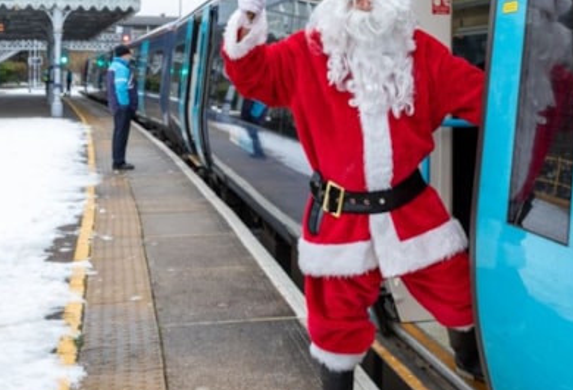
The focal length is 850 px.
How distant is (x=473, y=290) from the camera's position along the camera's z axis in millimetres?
2835

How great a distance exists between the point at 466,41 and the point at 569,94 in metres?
3.46

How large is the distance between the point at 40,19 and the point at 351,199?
36823 millimetres

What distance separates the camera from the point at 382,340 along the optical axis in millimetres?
4322

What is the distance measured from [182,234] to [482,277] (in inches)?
221

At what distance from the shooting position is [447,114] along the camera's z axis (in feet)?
10.5

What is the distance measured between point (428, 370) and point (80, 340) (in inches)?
83.4

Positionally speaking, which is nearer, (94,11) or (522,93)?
(522,93)

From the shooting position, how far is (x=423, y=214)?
314cm

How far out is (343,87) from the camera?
10.2ft

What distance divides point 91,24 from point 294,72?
3764 centimetres

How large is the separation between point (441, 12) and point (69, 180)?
28.1 ft

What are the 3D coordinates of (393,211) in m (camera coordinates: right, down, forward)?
(0.39, 0.06, 3.12)

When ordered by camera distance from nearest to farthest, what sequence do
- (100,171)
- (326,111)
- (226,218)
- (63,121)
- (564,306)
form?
(564,306) < (326,111) < (226,218) < (100,171) < (63,121)

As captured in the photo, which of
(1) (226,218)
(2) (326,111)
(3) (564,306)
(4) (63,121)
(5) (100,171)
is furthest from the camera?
(4) (63,121)

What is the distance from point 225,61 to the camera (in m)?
3.23

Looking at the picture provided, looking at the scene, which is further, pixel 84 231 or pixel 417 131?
pixel 84 231

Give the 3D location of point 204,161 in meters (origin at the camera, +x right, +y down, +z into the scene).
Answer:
(-1.11, -0.47, 11.93)

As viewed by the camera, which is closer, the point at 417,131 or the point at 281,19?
the point at 417,131

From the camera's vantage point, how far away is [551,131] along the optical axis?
2283mm

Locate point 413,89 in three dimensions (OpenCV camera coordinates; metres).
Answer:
(0.47, -0.39, 3.10)

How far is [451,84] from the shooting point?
10.3ft

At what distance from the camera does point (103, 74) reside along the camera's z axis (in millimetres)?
41715
